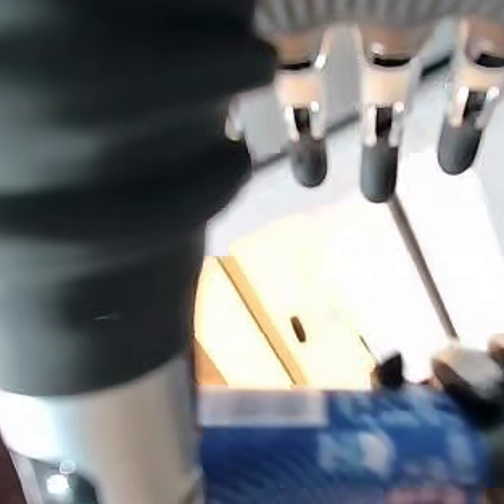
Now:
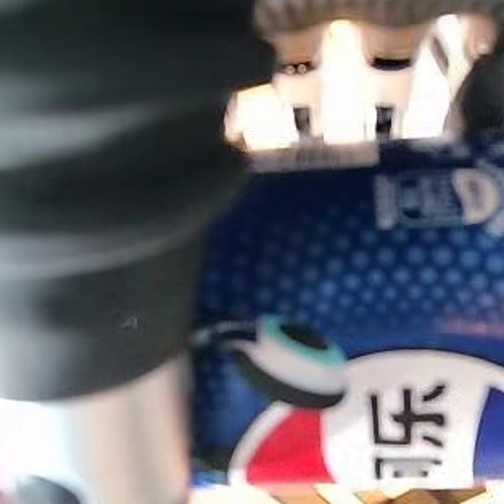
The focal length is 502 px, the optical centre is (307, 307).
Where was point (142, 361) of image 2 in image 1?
on the gripper
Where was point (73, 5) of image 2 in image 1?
on the gripper
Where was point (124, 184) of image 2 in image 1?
on the gripper
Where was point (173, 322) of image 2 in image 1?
on the gripper
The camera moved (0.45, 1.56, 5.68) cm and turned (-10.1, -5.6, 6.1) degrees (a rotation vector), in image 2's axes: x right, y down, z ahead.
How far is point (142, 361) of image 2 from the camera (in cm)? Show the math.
In image 1: it moves with the camera, so can't triangulate
Depth ≈ 6.4 cm
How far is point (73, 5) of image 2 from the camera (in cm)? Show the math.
In image 1: it moves with the camera, so can't triangulate
Depth ≈ 4.1 cm
